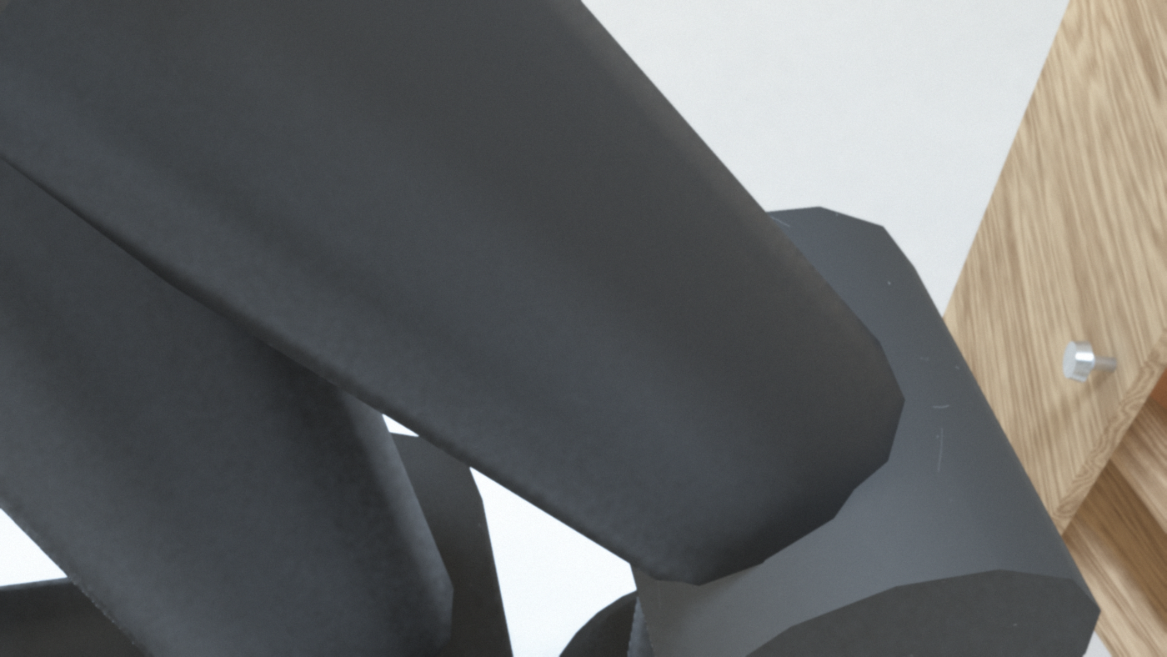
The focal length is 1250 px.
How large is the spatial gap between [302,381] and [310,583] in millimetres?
38

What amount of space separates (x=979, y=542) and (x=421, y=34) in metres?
0.107

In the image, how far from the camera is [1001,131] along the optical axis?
162.3 cm

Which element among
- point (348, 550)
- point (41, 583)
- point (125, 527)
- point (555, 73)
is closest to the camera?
point (555, 73)

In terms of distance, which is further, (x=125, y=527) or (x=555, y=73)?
(x=125, y=527)

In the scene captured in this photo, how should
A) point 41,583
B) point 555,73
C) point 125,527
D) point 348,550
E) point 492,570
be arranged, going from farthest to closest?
point 492,570
point 41,583
point 348,550
point 125,527
point 555,73

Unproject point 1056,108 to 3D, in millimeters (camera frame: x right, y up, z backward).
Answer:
(369, 171, -978)

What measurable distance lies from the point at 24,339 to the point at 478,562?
0.478 ft

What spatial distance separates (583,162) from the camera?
4.89 inches

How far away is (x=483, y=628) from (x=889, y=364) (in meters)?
0.099

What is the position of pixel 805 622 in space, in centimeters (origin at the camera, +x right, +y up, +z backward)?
(3.0, -3.9, -16.8)

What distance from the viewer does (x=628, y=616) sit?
0.304 metres

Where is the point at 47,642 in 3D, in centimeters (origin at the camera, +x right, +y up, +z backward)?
(-9.5, -5.6, -22.3)

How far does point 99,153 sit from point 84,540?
2.74 inches

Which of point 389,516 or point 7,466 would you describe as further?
point 389,516

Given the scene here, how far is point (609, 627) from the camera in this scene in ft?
0.991

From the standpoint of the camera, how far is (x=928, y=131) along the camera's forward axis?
63.56 inches

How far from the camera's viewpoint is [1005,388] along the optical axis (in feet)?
3.349

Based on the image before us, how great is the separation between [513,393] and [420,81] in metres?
0.039

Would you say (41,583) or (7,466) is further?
(41,583)

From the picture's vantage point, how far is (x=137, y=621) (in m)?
0.176

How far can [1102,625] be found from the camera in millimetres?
1134

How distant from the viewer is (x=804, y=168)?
61.05 inches
